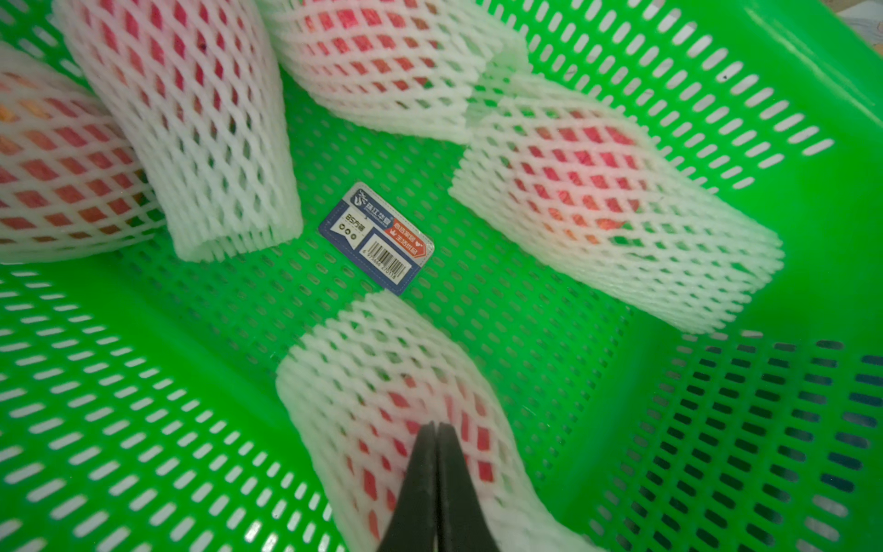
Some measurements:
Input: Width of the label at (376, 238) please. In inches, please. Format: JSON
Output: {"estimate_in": 1.3}
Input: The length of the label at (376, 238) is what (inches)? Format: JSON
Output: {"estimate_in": 2.1}
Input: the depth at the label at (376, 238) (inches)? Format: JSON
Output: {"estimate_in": 6.4}
